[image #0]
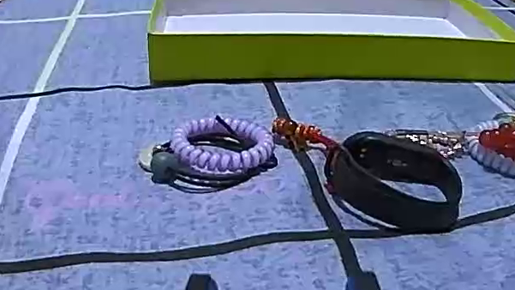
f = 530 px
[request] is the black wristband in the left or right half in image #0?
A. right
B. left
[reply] A
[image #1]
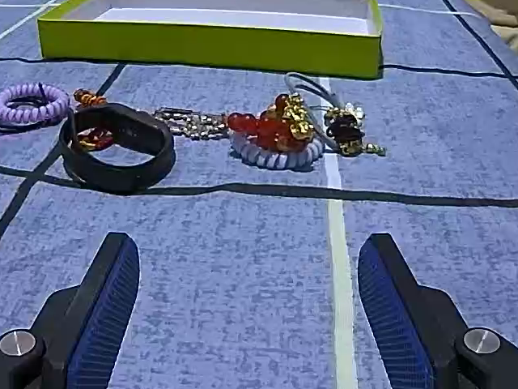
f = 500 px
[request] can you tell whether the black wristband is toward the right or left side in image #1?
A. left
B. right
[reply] A
